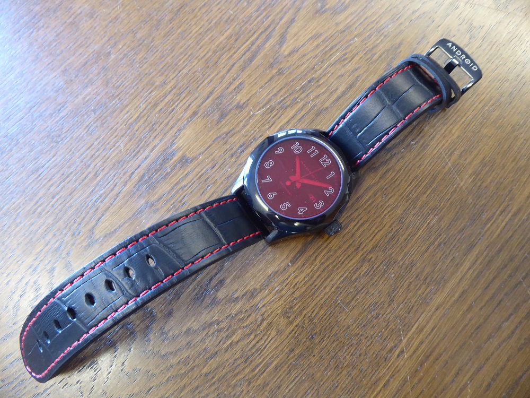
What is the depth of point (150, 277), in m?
0.133
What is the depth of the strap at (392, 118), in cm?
16.2
